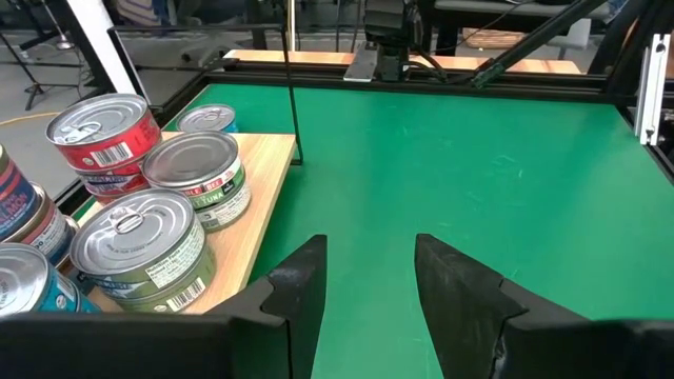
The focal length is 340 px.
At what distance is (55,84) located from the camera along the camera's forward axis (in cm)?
263.4

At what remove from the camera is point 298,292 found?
68 millimetres

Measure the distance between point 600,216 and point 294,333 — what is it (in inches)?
16.93

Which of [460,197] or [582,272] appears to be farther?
[460,197]

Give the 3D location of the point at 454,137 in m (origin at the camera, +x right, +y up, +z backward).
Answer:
(0.168, 0.081, -0.502)

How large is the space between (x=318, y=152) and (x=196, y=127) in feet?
0.61

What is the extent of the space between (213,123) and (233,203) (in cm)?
23.1

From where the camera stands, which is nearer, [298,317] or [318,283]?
[298,317]

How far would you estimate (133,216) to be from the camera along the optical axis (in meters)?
0.26

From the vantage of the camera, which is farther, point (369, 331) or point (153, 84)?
point (153, 84)

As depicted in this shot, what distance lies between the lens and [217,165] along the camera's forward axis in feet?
1.00

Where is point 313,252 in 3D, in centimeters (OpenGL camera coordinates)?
(-0.7, -1.6, -9.1)

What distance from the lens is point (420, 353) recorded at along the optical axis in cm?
28.0

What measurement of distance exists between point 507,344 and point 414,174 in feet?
1.30

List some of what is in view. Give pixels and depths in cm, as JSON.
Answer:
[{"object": "shelf", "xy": [257, 187], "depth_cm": 37.4}]

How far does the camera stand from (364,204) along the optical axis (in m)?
0.41

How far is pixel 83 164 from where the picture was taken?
0.30 m

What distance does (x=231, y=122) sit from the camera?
0.50 m
